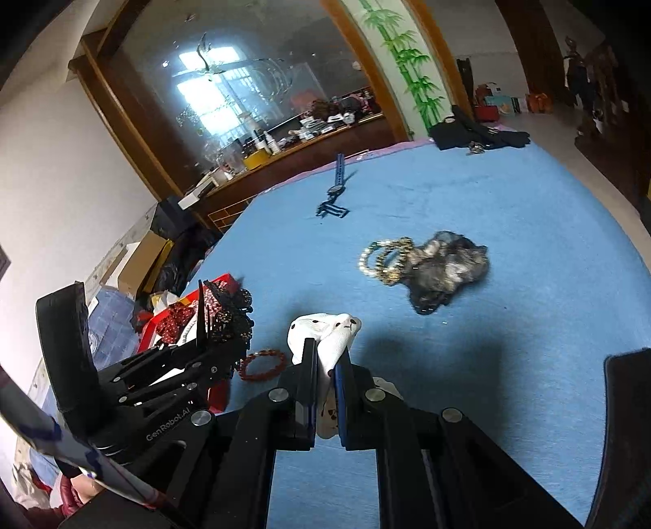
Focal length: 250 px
> Which is the far one, the point at (184, 210) or the point at (271, 126)?
point at (184, 210)
> Which is the far one, the point at (207, 319) or the point at (131, 173)?
point at (131, 173)
> Which is the far one, the point at (198, 173) or the point at (452, 268)?
point at (198, 173)
> Quick sanity check: the point at (139, 239) more than 2.5 meters out from the camera? Return a boolean.
false
